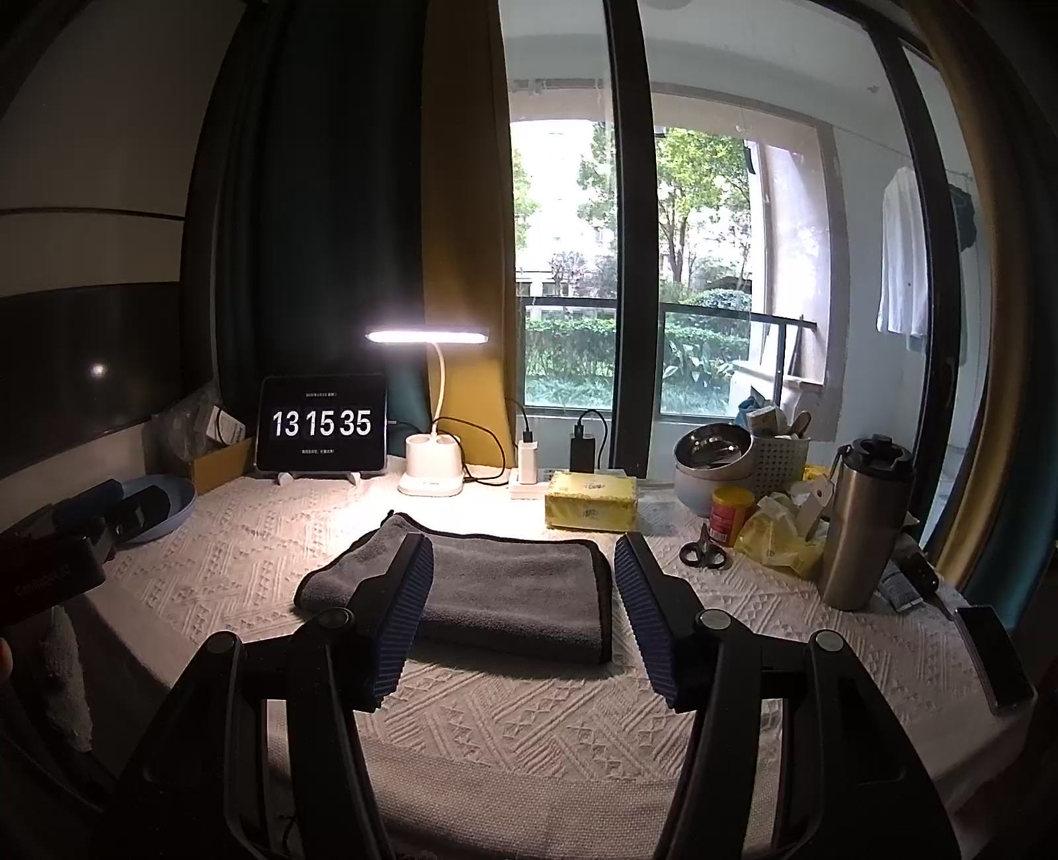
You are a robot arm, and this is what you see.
**Need the yellow box's length. (in centimetres) Round it. Write numbers in words.**
Twelve centimetres

**Of the silver flask and the yellow box, which has the smaller depth?**
The silver flask

**Tell me the distance from the camera to the grey towel. (in centimetres) Round it. Write numbers in words.**
Thirty-eight centimetres

